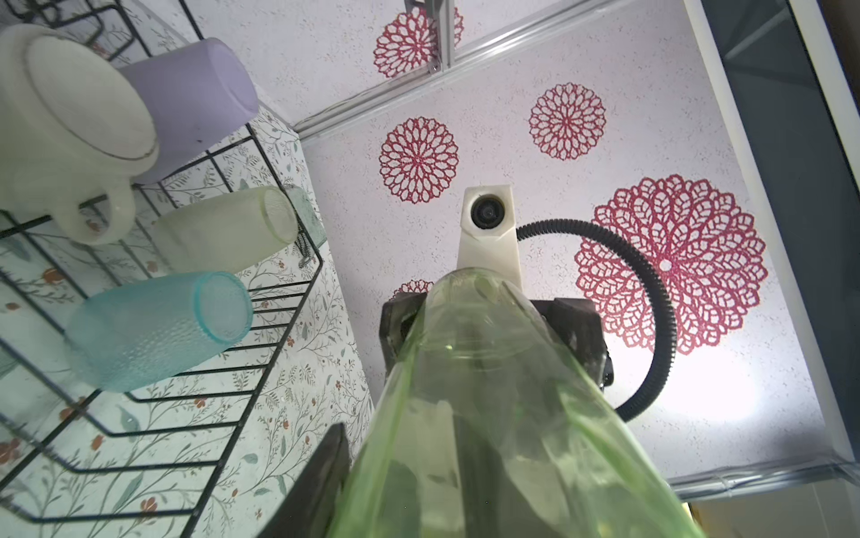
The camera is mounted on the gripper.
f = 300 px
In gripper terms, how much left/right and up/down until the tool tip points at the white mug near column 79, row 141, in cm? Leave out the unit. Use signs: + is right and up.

[-18.4, 7.1]

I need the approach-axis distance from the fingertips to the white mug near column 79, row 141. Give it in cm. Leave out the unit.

12.4

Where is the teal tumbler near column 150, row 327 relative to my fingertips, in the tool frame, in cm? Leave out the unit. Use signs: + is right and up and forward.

[-16.8, -3.7, 10.4]

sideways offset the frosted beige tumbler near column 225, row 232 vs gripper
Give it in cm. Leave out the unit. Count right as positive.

-16.4

